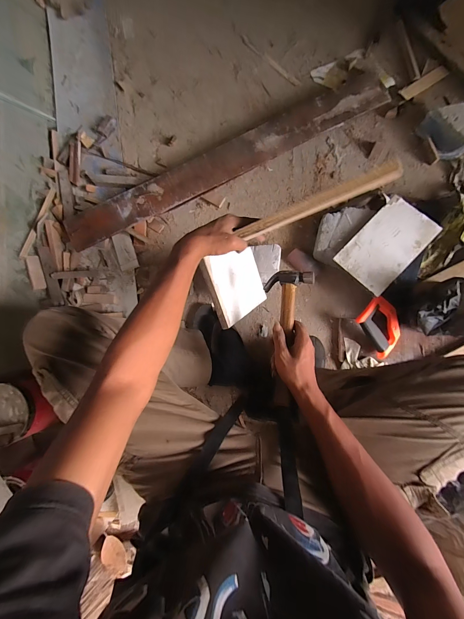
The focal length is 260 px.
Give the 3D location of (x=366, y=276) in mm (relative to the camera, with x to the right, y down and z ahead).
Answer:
(347, -86, 679)

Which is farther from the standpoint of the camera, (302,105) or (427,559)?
(302,105)

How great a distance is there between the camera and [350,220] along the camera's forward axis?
717mm

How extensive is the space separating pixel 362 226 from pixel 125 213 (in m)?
0.684

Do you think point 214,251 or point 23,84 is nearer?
point 214,251

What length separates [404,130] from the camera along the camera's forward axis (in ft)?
2.639

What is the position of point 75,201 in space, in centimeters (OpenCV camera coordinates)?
(-51.5, -35.6, 86.7)

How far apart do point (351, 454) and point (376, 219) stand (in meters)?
0.592

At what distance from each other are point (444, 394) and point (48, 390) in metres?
0.625

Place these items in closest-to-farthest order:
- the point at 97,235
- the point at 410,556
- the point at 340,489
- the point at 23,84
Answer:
1. the point at 410,556
2. the point at 340,489
3. the point at 97,235
4. the point at 23,84

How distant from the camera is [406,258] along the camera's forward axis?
2.218 ft

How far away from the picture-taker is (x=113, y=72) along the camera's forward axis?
3.100 ft

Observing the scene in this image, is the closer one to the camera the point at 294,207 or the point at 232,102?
the point at 294,207

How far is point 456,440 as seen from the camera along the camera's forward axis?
1.298ft

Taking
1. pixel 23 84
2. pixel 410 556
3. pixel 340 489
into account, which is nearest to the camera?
pixel 410 556

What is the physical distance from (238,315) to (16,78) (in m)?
1.101

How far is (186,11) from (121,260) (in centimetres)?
96.2

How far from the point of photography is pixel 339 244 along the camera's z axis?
0.717 meters

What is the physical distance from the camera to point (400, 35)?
2.740 feet

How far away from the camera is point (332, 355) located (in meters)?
0.738

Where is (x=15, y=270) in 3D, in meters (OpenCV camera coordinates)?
(-0.620, -0.110, 0.751)

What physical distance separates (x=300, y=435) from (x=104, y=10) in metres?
1.561

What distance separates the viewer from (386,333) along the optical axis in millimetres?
700
